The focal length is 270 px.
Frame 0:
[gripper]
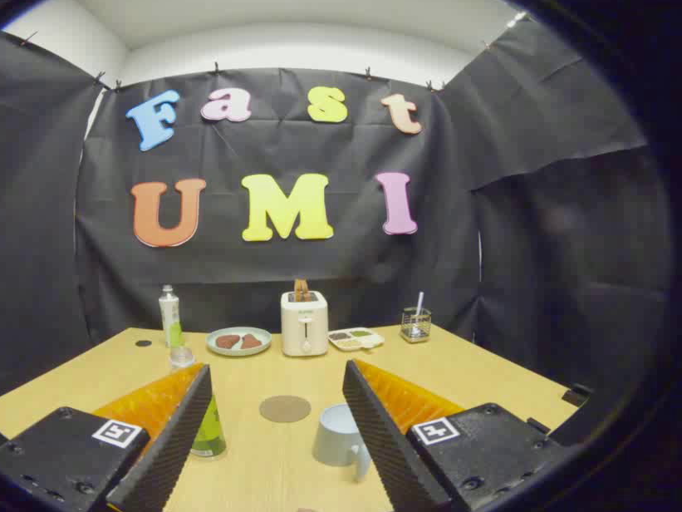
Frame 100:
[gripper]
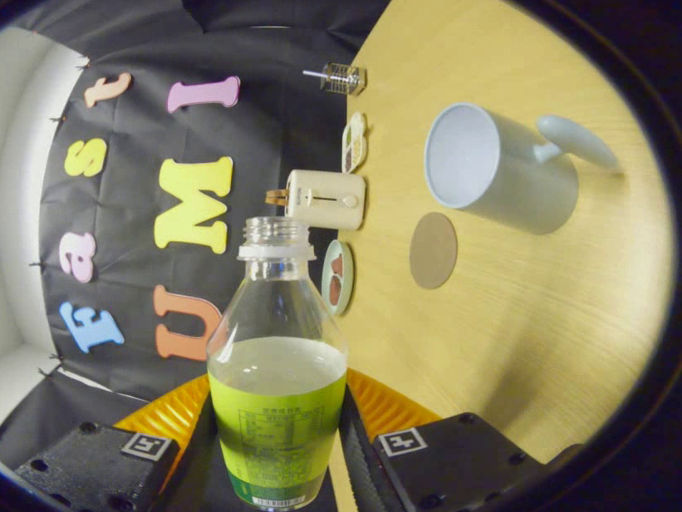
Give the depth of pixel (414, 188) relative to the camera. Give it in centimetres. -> 43 centimetres
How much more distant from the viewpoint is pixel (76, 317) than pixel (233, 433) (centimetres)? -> 63 centimetres
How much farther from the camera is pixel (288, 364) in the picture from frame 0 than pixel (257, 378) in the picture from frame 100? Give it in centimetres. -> 52 centimetres
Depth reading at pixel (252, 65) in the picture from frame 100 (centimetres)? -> 69 centimetres
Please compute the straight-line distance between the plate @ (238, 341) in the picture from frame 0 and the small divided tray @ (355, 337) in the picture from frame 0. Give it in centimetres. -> 36 centimetres
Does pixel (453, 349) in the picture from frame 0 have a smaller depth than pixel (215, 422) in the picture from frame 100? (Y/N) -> N
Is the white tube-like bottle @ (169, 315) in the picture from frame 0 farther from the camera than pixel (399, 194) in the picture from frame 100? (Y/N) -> Y
